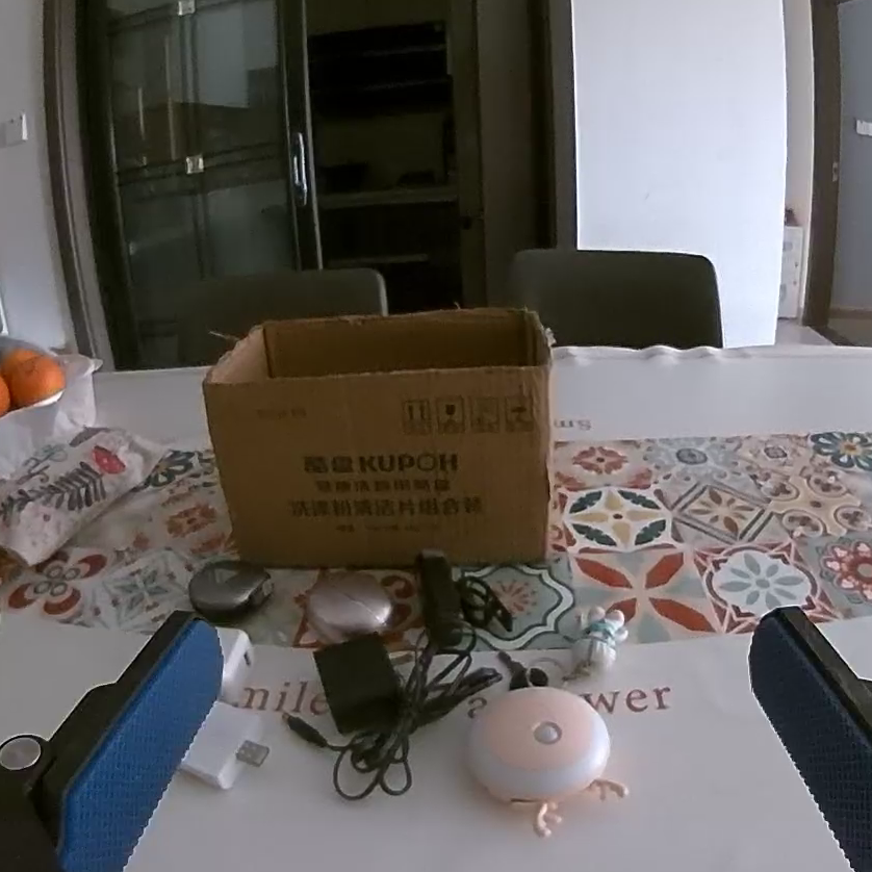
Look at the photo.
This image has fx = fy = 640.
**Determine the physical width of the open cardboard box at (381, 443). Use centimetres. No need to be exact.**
My estimate is 23 cm.

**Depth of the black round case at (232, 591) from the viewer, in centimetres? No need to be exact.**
Close to 39 cm.

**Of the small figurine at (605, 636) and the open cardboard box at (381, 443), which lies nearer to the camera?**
That's the small figurine.

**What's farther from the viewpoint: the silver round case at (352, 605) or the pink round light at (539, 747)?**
Farther: the silver round case

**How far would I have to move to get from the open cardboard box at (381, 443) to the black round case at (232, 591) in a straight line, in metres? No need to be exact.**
It comes to 0.14 m.

